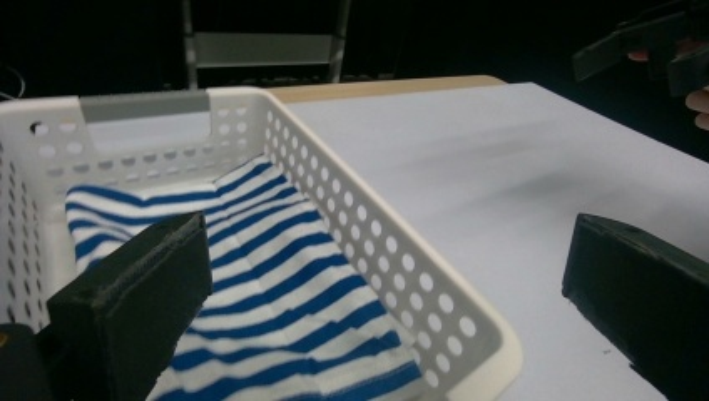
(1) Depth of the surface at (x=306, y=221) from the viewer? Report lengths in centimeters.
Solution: 22.8 cm
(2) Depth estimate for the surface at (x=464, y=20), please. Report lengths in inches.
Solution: 51.7 in
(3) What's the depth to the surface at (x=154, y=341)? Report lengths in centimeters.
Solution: 6.5 cm
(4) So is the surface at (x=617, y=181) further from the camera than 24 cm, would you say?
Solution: Yes
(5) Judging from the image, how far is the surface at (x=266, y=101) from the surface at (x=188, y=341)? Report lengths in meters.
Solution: 0.187 m
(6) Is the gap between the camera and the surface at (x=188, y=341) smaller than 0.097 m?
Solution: No
